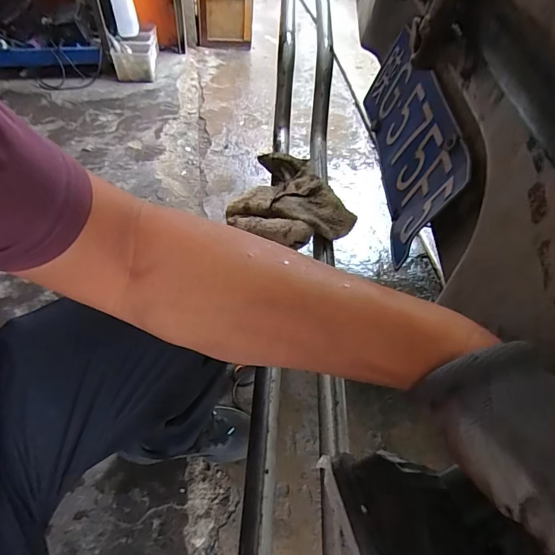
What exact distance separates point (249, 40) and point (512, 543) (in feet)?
7.815

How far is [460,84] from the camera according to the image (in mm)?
365

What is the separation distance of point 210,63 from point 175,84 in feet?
0.937

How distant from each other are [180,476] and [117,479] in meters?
0.117

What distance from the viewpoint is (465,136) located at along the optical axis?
45.4 centimetres

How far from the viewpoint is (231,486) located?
73.8cm

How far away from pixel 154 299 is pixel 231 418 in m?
0.572

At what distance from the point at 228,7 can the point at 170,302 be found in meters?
2.254

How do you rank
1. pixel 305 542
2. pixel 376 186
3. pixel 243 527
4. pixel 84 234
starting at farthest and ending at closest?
pixel 376 186 > pixel 305 542 > pixel 243 527 > pixel 84 234

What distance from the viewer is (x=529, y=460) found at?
15.9 cm

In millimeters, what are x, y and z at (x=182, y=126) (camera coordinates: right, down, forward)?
(-381, -597, 1589)

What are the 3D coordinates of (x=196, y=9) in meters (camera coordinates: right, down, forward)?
(-0.421, -1.362, 2.082)

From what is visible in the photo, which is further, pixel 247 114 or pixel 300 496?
pixel 247 114

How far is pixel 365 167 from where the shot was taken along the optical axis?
1.477 m

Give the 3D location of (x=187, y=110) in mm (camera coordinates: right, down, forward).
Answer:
(-386, -700, 1691)

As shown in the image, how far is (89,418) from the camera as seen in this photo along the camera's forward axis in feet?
1.187

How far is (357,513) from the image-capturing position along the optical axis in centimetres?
22.3

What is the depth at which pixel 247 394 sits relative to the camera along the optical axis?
0.847 meters

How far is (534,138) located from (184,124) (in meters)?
1.535

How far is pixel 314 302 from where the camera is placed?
0.233 metres

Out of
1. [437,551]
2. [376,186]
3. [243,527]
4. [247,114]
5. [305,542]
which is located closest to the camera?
[437,551]

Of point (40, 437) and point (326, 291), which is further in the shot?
point (40, 437)

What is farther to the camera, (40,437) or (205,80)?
(205,80)
